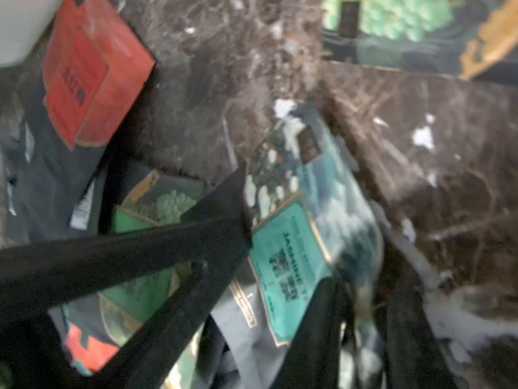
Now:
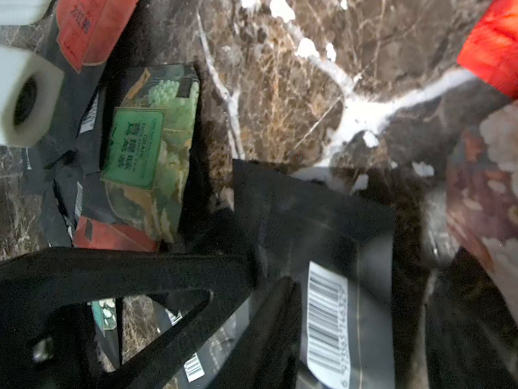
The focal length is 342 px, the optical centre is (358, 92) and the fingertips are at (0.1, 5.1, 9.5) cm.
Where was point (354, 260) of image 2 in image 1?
out of view
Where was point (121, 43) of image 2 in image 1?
[124, 125]
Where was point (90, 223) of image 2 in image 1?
[85, 335]
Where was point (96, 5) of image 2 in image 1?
[94, 75]
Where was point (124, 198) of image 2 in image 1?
[123, 327]
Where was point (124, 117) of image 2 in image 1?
[125, 223]
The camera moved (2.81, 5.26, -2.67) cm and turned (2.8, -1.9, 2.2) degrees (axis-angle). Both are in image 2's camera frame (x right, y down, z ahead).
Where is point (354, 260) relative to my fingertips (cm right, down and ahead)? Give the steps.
In image 1: out of view, so can't triangulate
Estimated depth ≈ 11.0 cm
Right of the camera ≈ -0.1 cm
Down from the camera ≈ 5.0 cm
From the fingertips = (right, down, depth) − fingertips = (-0.1, 5.0, 11.0) − (0.1, 5.1, 9.5) = (-0.2, -0.1, 1.5) cm
Between the fingers? maybe
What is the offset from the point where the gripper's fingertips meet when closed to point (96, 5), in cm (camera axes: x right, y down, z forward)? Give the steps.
In image 1: (94, 75)
Lens distortion: small
Without the rotation = (94, 75) rotated by (-2.8, 1.9, -2.2) degrees = (112, 102)
Disparity in y = 102 − 5 = 97 px
Pixels from centre = 102 − 92 = 10 px
Depth = (focal length × move down − pixels from centre × move ahead) / disparity = (342 × 5.26 − 10 × (-2.67)) / 97 = (1798.92 − (-26.7)) / 97 = 1825.62 / 97 = 18.8 cm
Right of the camera ≈ -14.4 cm
Down from the camera ≈ -4.5 cm
From the fingertips = (right, down, depth) − fingertips = (-14.4, -4.5, 18.8) − (0.1, 5.1, 9.5) = (-14.5, -9.6, 9.3) cm
Between the fingers? no
